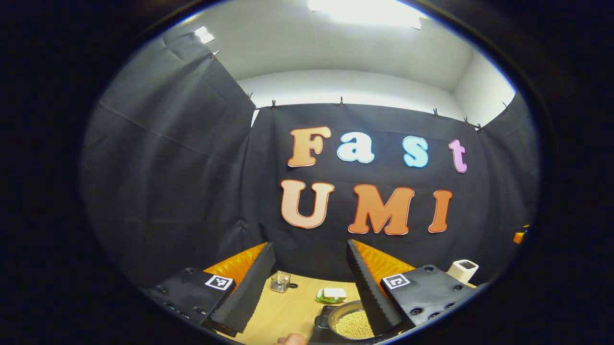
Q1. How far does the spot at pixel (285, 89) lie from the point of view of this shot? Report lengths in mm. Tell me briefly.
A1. The depth is 2478 millimeters.

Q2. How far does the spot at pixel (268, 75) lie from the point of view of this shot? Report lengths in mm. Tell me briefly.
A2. The depth is 2743 millimeters.

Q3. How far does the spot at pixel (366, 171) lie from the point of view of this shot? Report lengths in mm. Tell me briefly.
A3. The depth is 865 millimeters.

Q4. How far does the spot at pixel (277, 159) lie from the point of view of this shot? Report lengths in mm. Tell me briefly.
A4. The depth is 1087 millimeters.

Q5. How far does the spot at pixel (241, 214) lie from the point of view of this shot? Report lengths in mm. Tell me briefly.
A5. The depth is 940 millimeters.

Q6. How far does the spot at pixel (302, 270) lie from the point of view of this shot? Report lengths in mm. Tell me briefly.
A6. The depth is 783 millimeters.

